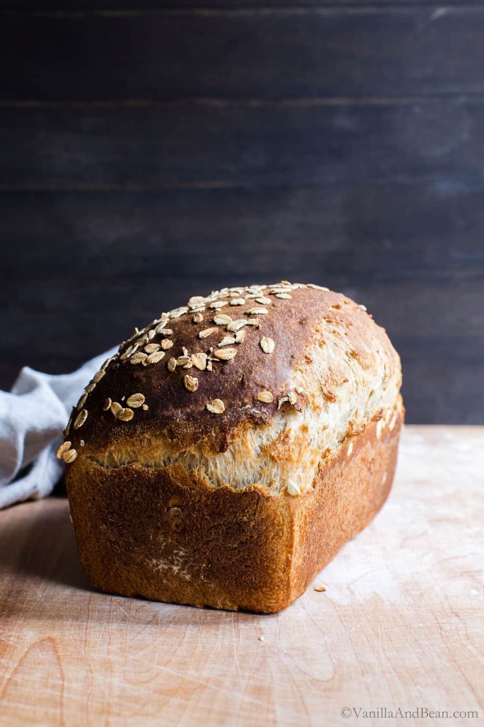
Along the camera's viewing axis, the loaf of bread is 531 mm out.
